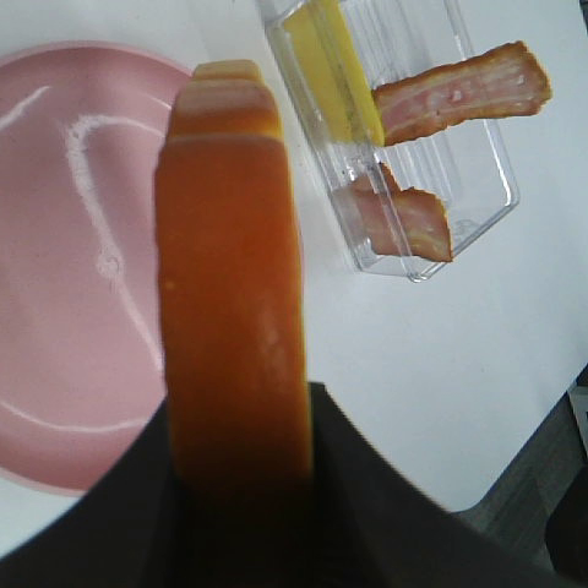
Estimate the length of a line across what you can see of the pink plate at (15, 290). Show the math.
Actual size ≈ 17.9 cm
Edges: (6, 470), (38, 48)
Apparent size = √((38 − 6)² + (470 − 48)²) = 423 px
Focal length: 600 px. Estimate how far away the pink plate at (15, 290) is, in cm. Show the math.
Depth = focal length × actual size ÷ apparent size = 600 × 17.9 ÷ 423 = 25.4 cm
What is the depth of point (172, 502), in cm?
7.9
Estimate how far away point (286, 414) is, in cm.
7.9
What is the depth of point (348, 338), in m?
0.407
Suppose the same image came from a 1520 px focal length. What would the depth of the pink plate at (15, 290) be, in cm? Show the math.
Depth = focal length × actual size ÷ apparent size = 1520 × 17.9 ÷ 423 = 64.3 cm
